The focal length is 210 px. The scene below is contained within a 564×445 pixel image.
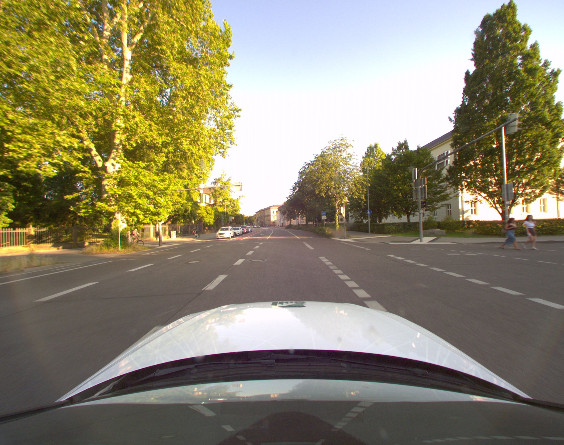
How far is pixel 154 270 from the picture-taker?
762cm

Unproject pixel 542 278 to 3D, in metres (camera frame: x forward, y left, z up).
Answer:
(5.32, -6.47, -1.42)

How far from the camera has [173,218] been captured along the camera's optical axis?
36913 millimetres

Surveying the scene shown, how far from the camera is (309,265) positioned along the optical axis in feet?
25.0

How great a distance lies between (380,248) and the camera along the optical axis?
12368 millimetres

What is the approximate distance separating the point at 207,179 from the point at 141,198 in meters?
49.8

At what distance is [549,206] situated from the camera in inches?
1189

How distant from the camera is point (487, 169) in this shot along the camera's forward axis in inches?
751

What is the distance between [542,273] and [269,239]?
1778cm

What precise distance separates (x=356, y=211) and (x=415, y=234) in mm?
12472

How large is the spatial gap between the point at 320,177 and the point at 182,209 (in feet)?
73.4

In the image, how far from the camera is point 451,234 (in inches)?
742

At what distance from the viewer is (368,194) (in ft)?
99.1

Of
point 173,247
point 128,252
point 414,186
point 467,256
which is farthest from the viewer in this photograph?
point 173,247

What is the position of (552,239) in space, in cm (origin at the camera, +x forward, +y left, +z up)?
(1383, -1748, -121)

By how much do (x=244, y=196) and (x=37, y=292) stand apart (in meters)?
71.6

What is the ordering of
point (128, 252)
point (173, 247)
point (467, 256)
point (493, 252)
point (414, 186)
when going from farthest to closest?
point (173, 247), point (414, 186), point (128, 252), point (493, 252), point (467, 256)

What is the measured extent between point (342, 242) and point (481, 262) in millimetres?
9477

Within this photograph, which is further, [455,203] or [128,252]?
[455,203]

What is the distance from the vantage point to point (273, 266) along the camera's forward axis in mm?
7552

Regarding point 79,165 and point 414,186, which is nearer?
point 79,165

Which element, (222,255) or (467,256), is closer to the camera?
(467,256)

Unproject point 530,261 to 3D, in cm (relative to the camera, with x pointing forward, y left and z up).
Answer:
(744, -861, -139)
